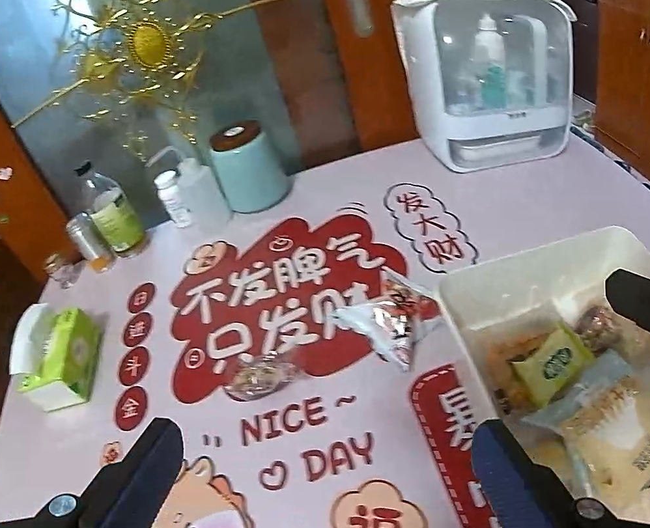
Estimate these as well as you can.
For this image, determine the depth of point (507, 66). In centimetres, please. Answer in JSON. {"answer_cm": 52.6}
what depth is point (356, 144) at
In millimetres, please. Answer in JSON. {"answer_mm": 769}
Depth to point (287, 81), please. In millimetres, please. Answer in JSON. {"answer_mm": 678}
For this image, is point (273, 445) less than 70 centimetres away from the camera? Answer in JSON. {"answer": true}
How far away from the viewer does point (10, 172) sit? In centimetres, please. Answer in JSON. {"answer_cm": 58.4}
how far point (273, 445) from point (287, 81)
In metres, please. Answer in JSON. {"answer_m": 0.601}
